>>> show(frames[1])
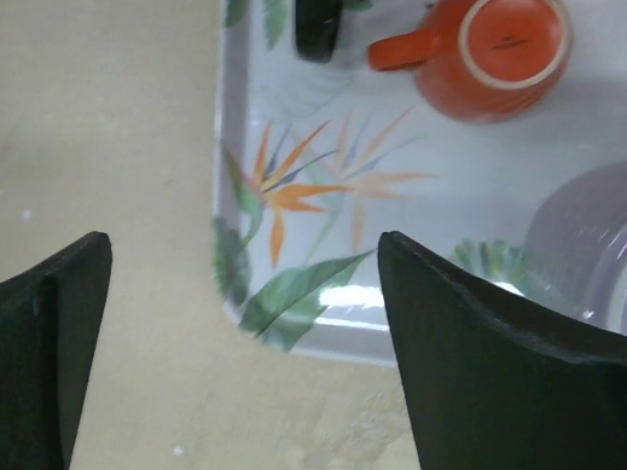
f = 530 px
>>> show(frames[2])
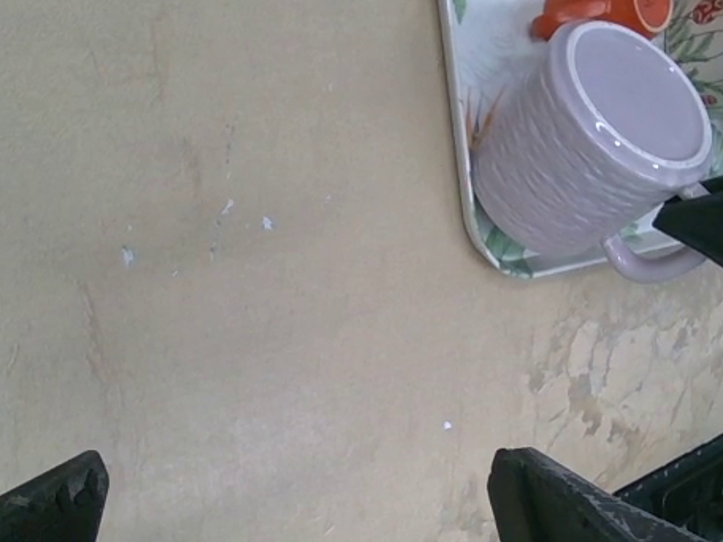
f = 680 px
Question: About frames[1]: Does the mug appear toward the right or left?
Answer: right

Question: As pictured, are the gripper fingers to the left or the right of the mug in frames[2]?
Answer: left

